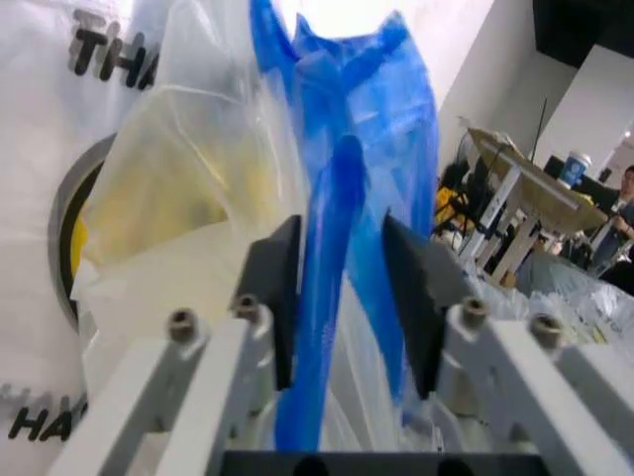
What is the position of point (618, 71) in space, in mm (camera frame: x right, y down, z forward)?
(4013, -1680, 4281)

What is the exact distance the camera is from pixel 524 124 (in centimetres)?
504.1

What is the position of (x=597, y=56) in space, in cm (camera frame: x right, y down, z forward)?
(393.4, -193.6, 449.8)

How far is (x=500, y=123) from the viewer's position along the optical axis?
5222 millimetres

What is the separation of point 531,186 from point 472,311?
1882mm

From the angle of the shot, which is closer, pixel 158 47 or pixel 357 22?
pixel 158 47

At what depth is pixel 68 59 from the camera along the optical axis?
0.523 ft

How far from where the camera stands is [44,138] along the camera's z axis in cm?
16.3

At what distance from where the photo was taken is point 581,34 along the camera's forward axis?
4668 mm

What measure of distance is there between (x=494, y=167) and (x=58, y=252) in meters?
2.06

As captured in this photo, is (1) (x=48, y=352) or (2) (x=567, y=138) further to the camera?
(2) (x=567, y=138)

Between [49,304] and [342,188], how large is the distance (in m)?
0.17

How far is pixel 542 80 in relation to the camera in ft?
16.57

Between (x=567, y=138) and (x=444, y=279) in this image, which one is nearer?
(x=444, y=279)

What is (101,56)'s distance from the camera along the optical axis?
16.3cm

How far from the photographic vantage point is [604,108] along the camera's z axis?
4272 mm

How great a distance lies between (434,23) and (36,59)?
465mm
